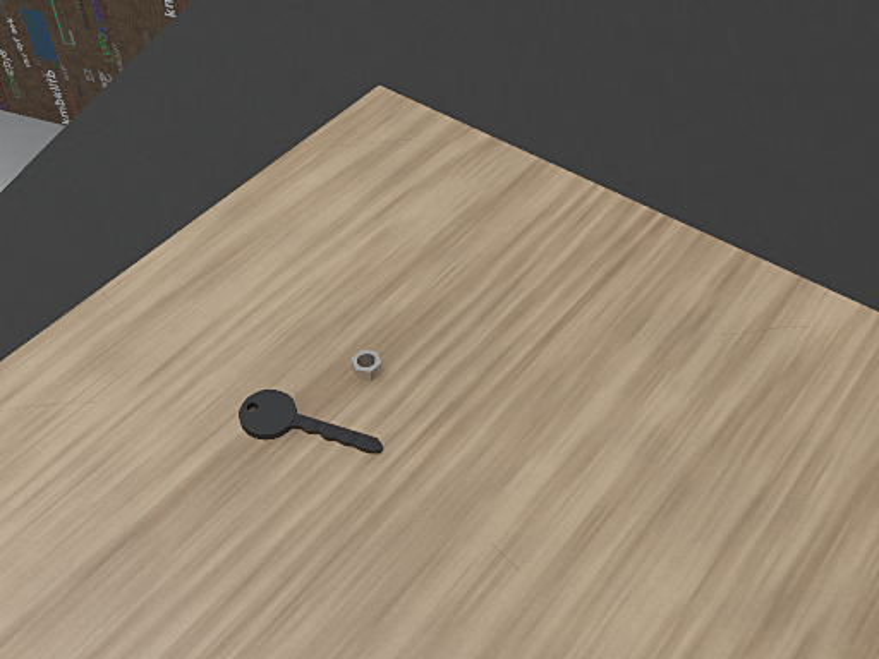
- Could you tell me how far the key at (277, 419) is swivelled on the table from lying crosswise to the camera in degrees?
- 12 deg
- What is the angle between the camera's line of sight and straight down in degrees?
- 42 deg
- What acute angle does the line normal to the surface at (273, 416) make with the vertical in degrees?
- 0 deg
